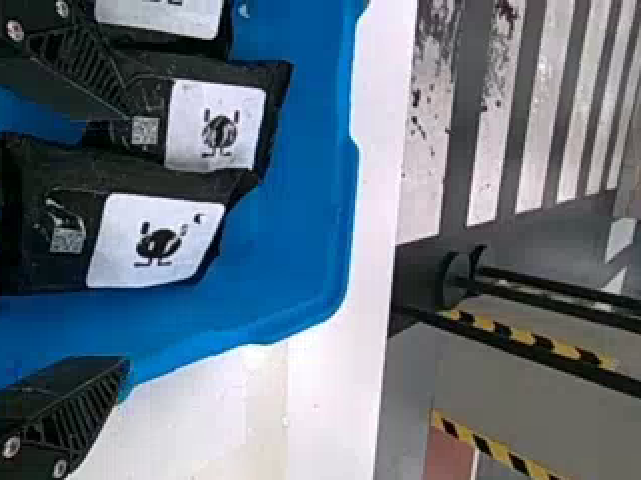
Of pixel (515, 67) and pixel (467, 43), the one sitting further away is pixel (515, 67).
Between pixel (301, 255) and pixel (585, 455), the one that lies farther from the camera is pixel (585, 455).
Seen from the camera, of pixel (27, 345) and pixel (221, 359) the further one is pixel (221, 359).
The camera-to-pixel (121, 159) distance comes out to 20.0 centimetres.
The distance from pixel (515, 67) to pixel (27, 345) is 288.5 centimetres.
